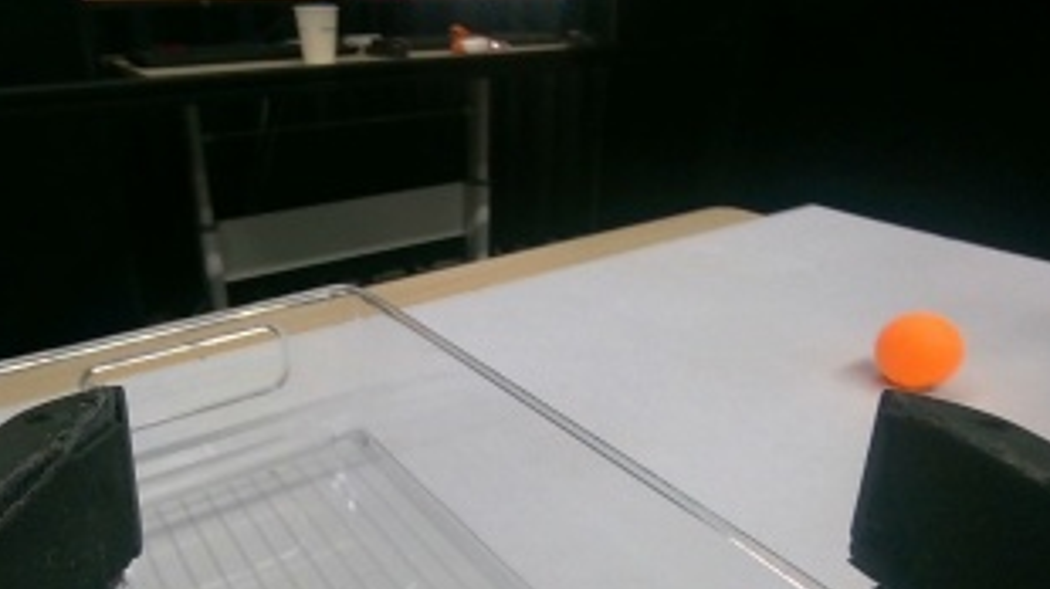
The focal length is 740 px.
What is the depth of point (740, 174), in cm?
115.3
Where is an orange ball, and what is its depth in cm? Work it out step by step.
Position in the image: (922, 340)
Edges: (901, 315), (936, 384)
Apparent size = √((936 - 901)² + (384 - 315)²) = 77 px
Real size ≈ 4.0 cm
Distance from the camera = focal length × real size / apparent size = 740 × 4.0 / 77 = 38.4 cm
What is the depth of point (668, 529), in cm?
30.3
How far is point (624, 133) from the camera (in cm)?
151.6
